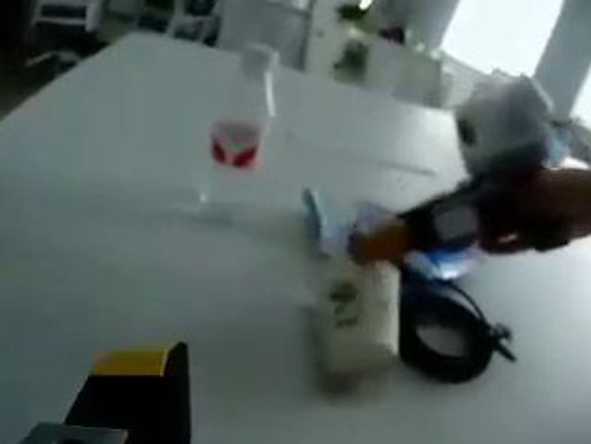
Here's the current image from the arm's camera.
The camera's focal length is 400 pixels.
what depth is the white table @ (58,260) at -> 29 cm
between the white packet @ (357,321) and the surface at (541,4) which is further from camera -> the surface at (541,4)
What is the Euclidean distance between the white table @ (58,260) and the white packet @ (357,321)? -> 25 cm
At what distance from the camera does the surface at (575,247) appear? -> 61 cm
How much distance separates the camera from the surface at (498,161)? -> 28 cm
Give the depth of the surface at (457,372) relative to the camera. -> 30 cm
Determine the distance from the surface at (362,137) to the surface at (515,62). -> 317 cm
